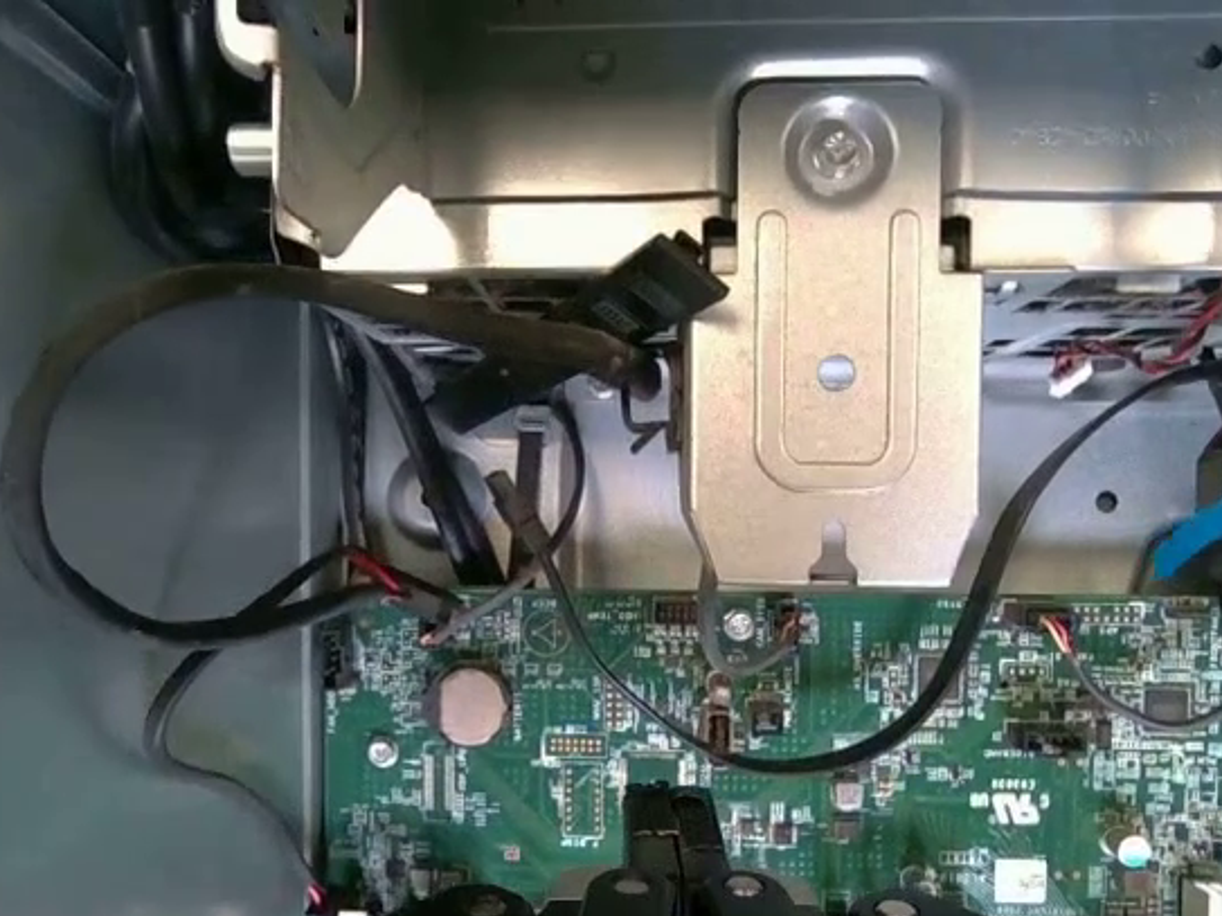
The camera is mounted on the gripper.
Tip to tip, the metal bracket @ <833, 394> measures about 8.3 cm.
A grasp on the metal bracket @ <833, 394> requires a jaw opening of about 4.7 cm.
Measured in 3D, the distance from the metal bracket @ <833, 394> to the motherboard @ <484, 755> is 13.8 cm.
